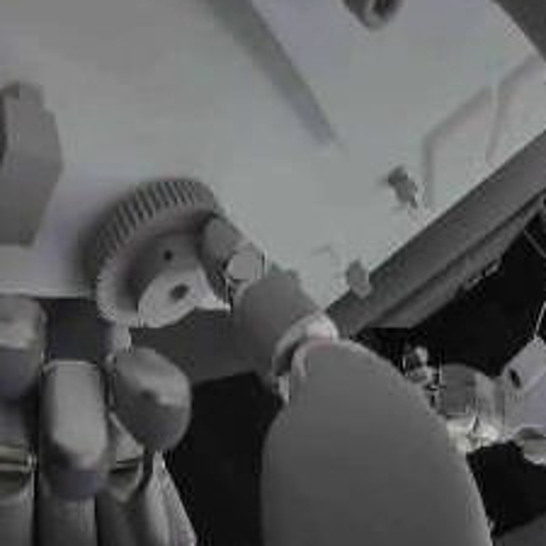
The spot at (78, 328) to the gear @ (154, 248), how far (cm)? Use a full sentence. From the spot at (78, 328) to the gear @ (154, 248) it is 8.4 cm.
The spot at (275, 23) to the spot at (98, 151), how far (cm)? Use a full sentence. From the spot at (275, 23) to the spot at (98, 151) it is 5.6 cm.
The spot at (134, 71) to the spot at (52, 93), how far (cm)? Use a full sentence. From the spot at (134, 71) to the spot at (52, 93) it is 2.1 cm.
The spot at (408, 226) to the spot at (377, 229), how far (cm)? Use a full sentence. From the spot at (408, 226) to the spot at (377, 229) it is 6.0 cm.
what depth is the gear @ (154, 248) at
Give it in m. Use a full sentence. From the viewpoint of this photo, the gear @ (154, 248) is 0.111 m away.
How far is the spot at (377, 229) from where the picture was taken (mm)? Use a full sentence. Relative to the camera, the spot at (377, 229) sits at a depth of 273 mm.
